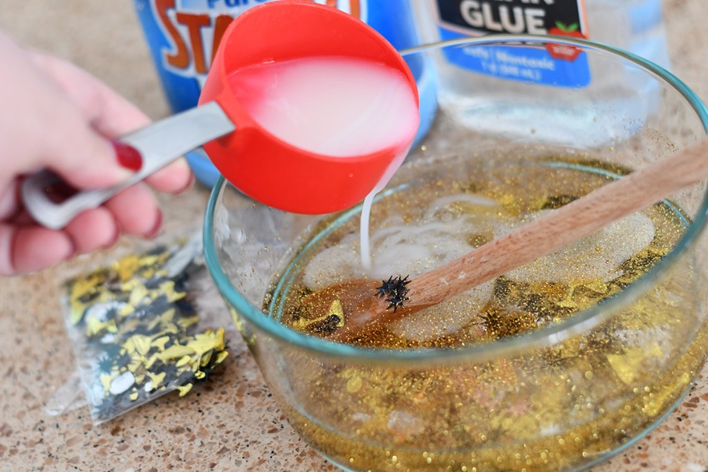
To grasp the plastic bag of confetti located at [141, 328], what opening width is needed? 0.063 m.
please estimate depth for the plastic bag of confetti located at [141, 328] 0.455 m.
